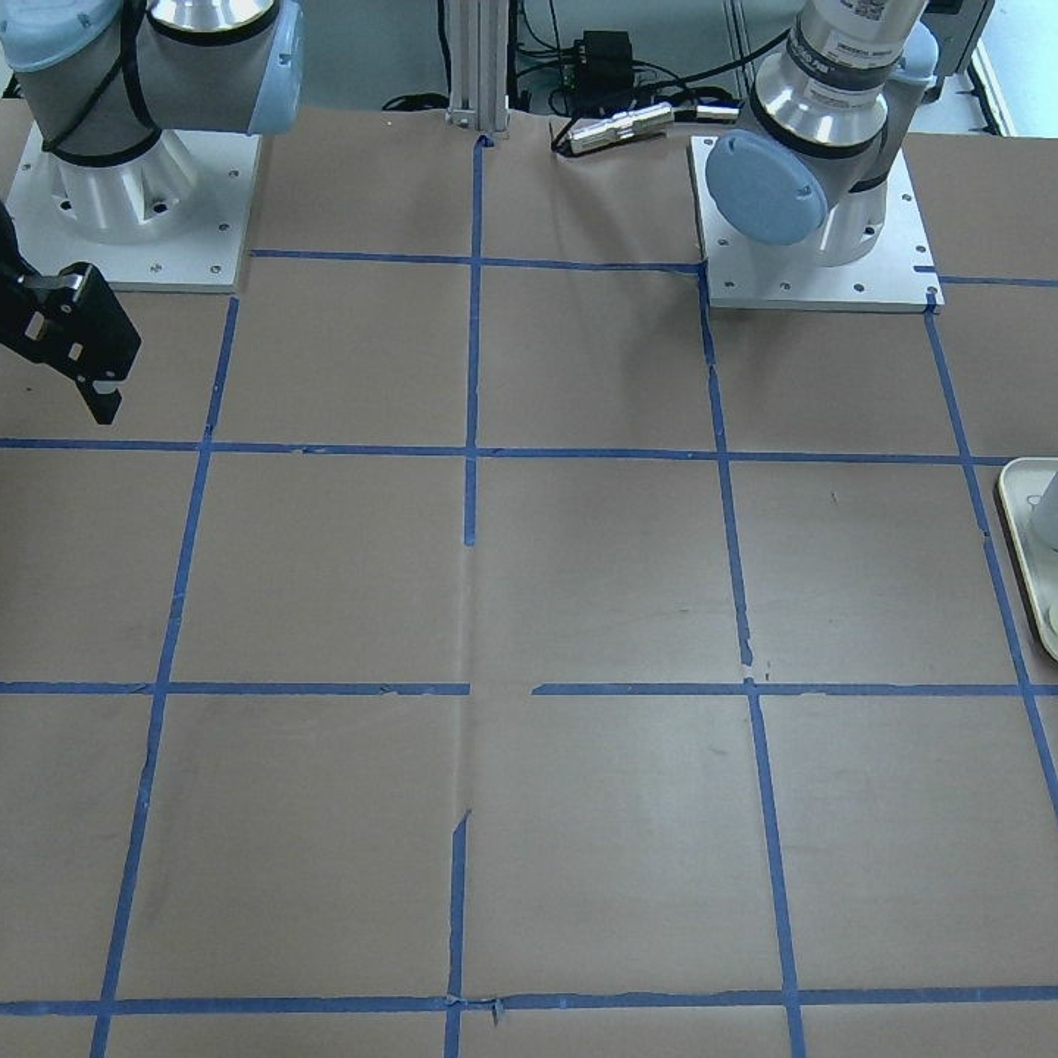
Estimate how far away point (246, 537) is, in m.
0.91
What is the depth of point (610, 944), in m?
0.76
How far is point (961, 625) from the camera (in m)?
0.90
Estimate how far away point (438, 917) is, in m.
0.76
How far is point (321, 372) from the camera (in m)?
1.01
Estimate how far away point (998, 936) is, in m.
0.77
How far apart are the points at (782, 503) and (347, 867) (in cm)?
49.8
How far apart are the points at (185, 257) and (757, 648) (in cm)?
69.8
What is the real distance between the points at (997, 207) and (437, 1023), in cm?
103.1
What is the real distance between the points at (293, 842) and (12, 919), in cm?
20.3
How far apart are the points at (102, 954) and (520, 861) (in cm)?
30.9
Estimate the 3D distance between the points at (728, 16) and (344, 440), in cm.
186.3
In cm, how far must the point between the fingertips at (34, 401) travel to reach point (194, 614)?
31.6
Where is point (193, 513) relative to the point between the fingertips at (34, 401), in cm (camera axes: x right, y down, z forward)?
-2.5, 5.7, 33.4
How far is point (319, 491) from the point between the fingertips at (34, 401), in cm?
36.2
